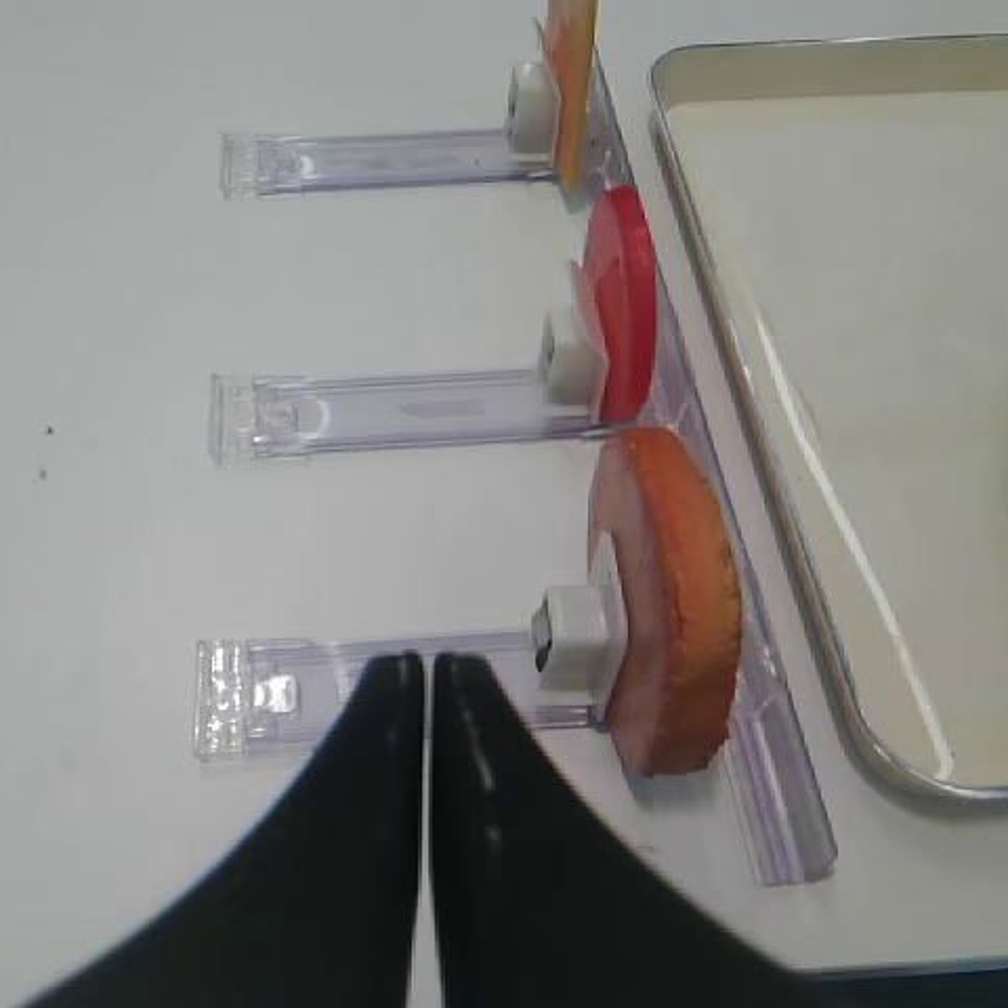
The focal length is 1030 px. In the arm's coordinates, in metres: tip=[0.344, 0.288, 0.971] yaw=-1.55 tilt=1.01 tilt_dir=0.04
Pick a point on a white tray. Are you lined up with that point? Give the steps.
White tray: pixel (887, 194)
Spot straight below the gripper: (450, 994)
Offset right in the image ≈ 0.202 m
Offset up in the image ≈ 0.312 m
Image right, in the arm's axes = (cos(yaw), sin(yaw)) = (cos(-1.55), sin(-1.55)) = (0.021, -1.000)
Image up, in the arm's axes = (-sin(yaw), cos(yaw)) = (1.000, 0.021)
Move = offset right × image right + offset up × image up = 0.202 × (0.021, -1.000) + 0.312 × (1.000, 0.021) = (0.316, -0.195) m
Target = tip + move = (0.344, 0.288) + (0.316, -0.195) = (0.660, 0.093) m
Distance to move = √(0.316² + (-0.195)²) = 0.371 m
Lined up (within 0.02 m)? 0.371 ≥ 0.02, so no
